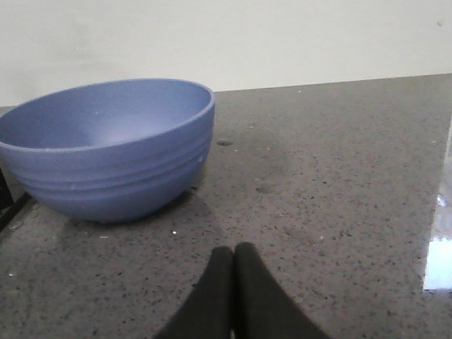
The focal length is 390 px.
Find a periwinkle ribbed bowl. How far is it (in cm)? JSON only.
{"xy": [105, 148], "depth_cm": 20.5}
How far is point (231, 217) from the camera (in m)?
0.268
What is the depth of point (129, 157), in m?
0.213
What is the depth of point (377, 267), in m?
0.214
